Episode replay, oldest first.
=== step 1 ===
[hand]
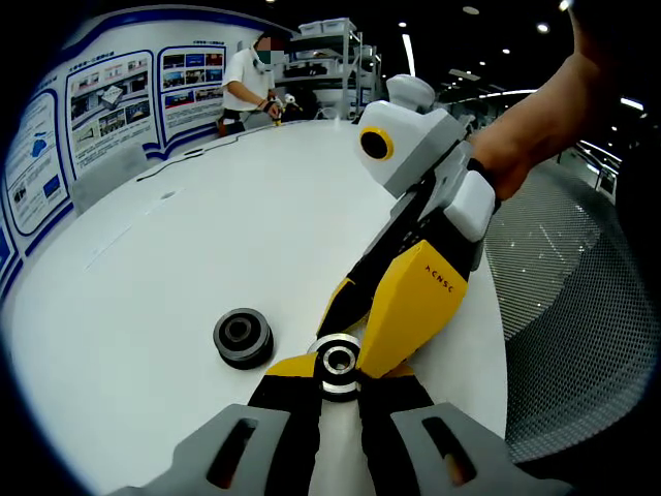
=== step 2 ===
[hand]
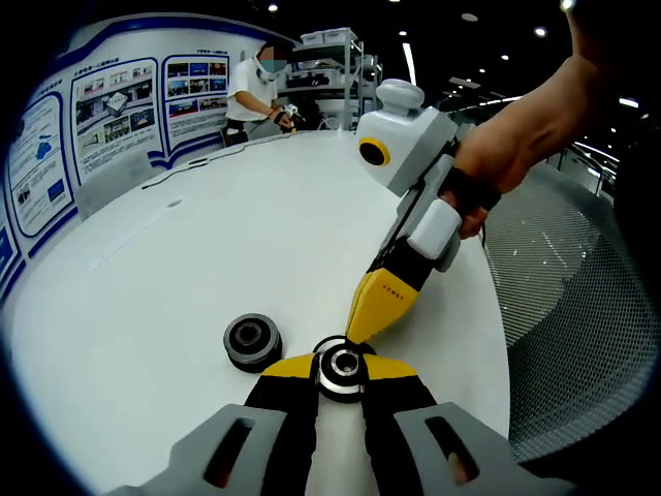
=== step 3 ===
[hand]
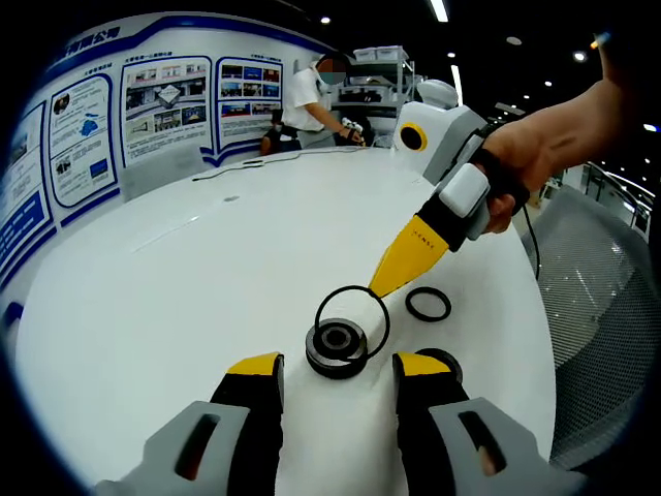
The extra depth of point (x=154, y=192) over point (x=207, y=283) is 42.9 cm.
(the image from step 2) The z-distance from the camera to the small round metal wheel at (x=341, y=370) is 12.0 cm.
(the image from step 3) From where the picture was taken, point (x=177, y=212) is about 40.6 cm away.
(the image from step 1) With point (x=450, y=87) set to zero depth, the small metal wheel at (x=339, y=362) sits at -326.0 cm.
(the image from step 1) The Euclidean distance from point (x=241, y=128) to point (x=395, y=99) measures 157.7 cm.
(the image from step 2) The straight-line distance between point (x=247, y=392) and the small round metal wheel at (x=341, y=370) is 6.9 cm.
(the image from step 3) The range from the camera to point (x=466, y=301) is 19.1 cm.
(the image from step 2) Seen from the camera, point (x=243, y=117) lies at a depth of 120.1 cm.
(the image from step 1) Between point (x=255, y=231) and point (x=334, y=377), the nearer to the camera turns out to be point (x=334, y=377).
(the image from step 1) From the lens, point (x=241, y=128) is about 129.2 cm away.
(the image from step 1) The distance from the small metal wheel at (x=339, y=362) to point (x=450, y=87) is 570.0 cm.
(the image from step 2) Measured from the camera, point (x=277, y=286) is 20.5 cm away.
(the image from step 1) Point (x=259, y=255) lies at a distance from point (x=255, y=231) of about 4.9 cm.
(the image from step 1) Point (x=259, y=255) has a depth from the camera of 22.4 cm.
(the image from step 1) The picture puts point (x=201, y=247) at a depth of 23.3 cm.
